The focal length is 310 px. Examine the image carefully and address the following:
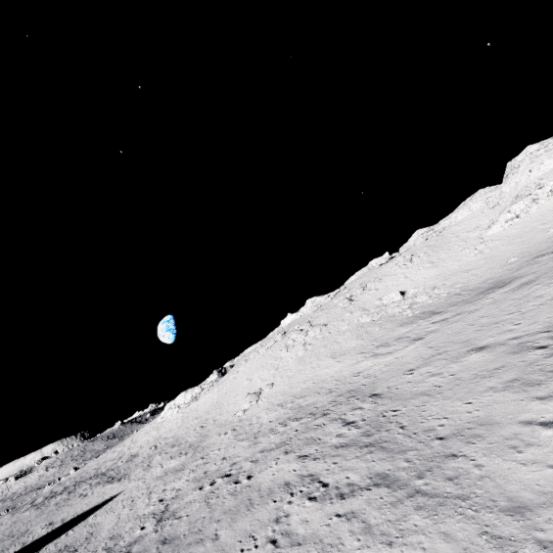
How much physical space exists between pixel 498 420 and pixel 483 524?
4.48m

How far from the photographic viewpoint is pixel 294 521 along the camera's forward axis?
1194 cm

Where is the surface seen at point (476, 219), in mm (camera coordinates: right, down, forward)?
(33897, -9544, 51296)

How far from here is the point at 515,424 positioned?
10.6 meters

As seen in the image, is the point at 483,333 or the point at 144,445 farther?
the point at 144,445

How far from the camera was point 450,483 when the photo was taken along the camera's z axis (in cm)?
977

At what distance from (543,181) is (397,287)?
2952 centimetres

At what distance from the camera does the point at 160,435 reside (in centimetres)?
4610

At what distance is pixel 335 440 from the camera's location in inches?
650

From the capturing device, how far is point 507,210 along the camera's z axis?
4320cm

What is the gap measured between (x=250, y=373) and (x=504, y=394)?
37974 mm

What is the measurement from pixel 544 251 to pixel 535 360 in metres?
23.5

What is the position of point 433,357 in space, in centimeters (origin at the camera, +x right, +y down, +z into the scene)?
(1010, 524, 1975)

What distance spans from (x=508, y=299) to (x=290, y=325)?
4030cm

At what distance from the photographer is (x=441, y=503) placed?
923 cm

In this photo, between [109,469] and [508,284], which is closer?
[508,284]

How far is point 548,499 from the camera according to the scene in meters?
7.68

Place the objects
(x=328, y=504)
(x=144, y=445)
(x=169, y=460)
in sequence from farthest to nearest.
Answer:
(x=144, y=445), (x=169, y=460), (x=328, y=504)

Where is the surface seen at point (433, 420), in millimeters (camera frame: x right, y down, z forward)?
(6802, 6238, 13360)

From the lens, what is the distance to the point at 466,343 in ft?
62.4

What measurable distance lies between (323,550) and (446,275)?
36.8 meters

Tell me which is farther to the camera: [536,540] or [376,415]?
[376,415]

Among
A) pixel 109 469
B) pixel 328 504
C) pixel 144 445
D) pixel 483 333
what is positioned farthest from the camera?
pixel 144 445
